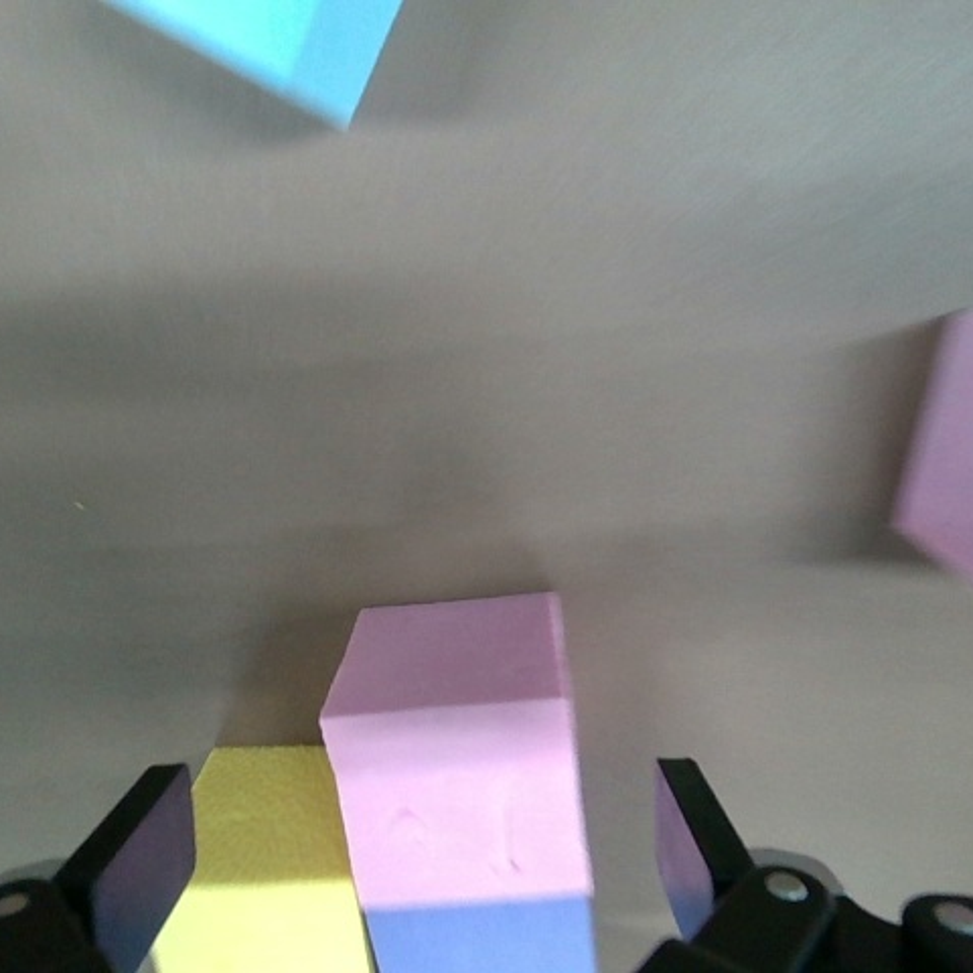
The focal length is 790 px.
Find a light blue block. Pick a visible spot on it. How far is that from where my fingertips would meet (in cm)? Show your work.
Where the fingertips would meet: at (425, 775), depth ≈ 16.4 cm
Light blue block: at (546, 933), depth ≈ 20.9 cm
Forward = object depth - fingertip depth = 20.9 - 16.4 = 4.5 cm
Right of the fingertips ≈ 2.9 cm
Down from the fingertips ≈ 5.9 cm
Straight-line distance = sqrt(forward^2 + right^2 + down^2) = sqrt(4.5^2 + 2.9^2 + 5.9^2) = 8.0 cm
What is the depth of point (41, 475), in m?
0.237
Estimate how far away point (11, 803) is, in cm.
27.6
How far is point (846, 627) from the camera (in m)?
0.238
